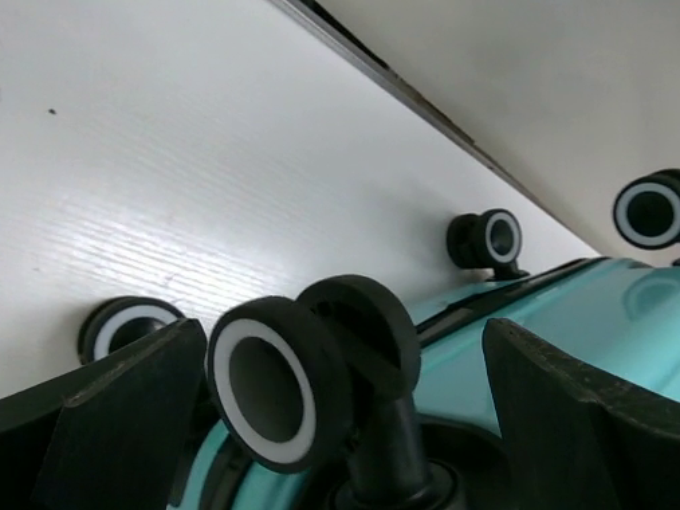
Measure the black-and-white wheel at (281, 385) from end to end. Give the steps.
True size ≈ 5.1 cm
Edges: (243, 305), (318, 461)
Size in pixels = √((318 - 243)² + (461 - 305)²) = 173 px
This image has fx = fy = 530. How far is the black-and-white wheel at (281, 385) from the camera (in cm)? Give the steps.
Depth = focal length × true size / size in pixels = 530 × 5.1 / 173 = 15.6 cm
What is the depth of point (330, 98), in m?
0.419
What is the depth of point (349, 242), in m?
0.422
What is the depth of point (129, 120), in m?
0.315
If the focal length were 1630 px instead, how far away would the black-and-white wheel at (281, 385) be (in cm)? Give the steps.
Depth = focal length × true size / size in pixels = 1630 × 5.1 / 173 = 48.1 cm
